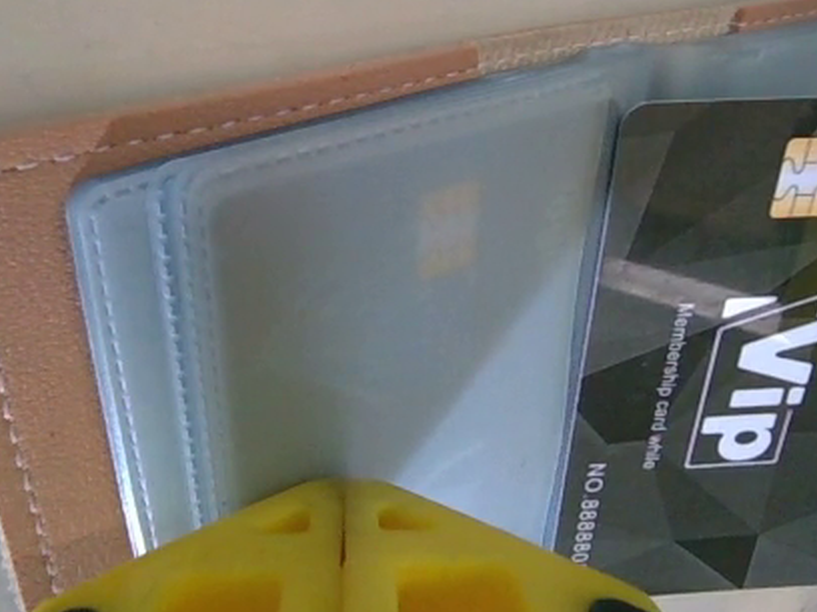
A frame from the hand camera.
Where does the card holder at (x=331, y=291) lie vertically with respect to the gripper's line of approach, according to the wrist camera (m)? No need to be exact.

up: 0.03

